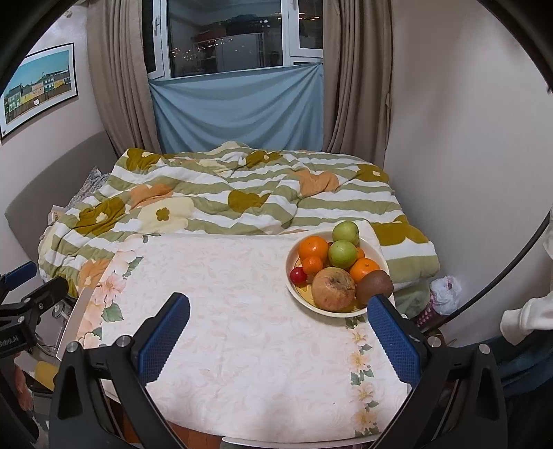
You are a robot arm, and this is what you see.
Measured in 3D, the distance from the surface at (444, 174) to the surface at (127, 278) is 45 inches.
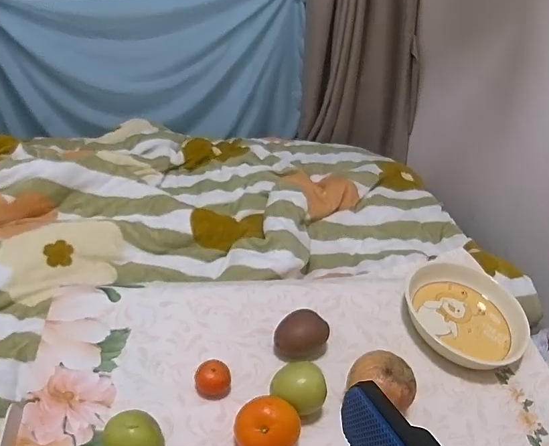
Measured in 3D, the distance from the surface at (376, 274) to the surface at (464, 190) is 34 inches.
